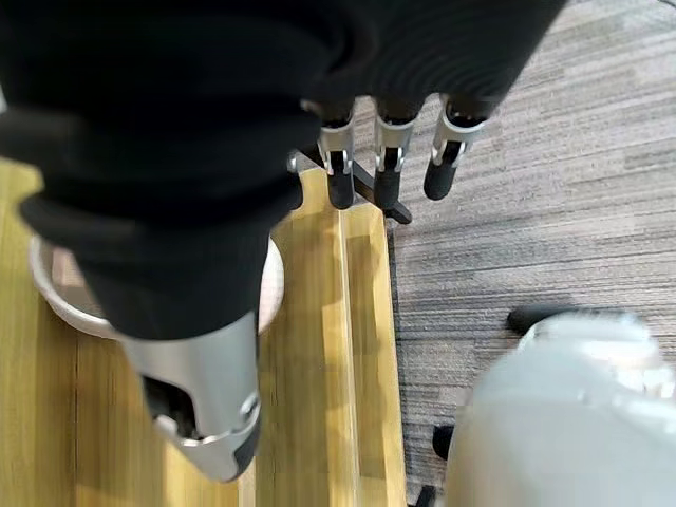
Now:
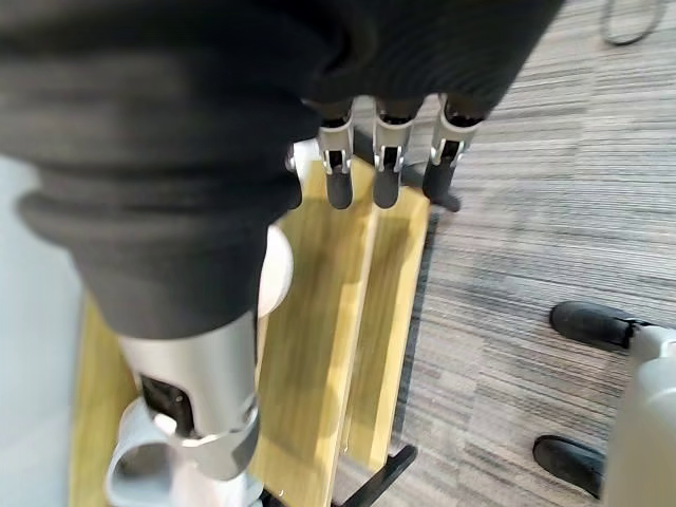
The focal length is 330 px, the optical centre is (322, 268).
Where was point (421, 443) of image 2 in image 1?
[437, 480]
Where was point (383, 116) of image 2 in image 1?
on the gripper
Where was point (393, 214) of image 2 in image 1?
[351, 232]
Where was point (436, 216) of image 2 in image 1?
[391, 230]
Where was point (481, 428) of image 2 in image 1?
hidden
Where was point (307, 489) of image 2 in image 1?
out of view
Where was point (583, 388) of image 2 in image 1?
hidden
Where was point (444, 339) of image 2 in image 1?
[430, 354]
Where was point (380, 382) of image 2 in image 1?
[381, 421]
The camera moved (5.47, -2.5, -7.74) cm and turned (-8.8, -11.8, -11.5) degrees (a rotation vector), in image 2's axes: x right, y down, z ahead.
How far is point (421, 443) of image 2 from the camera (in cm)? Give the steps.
In image 1: (437, 480)
Lens distortion: small
Corrected for the turn = (437, 480) rotated by (8.8, 11.8, 11.5) degrees = (464, 452)
Parallax in x = 464 - 421 = 43 px
Pixels from centre = 464 - 322 = 142 px
Depth = (focal length × move right - pixels from centre × move ahead) / parallax = (330 × 5.47 - 142 × (-7.74)) / 43 = (1805.1 - (-1099.08)) / 43 = 2904.18 / 43 = 67.5 cm
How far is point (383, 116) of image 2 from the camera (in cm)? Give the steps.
In image 1: it moves with the camera, so can't triangulate
Depth by eye ≈ 12.9 cm
